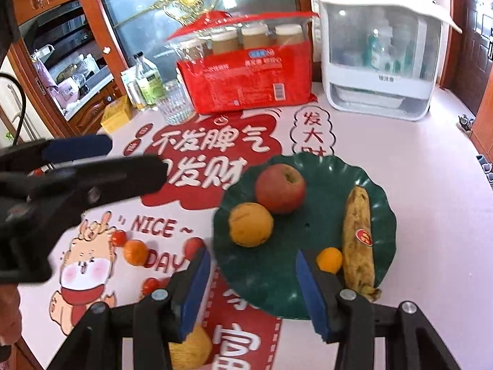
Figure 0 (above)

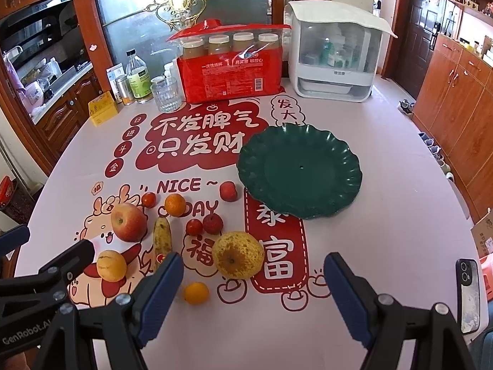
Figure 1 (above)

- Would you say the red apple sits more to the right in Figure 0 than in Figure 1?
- Yes
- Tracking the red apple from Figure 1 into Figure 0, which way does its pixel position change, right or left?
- Right
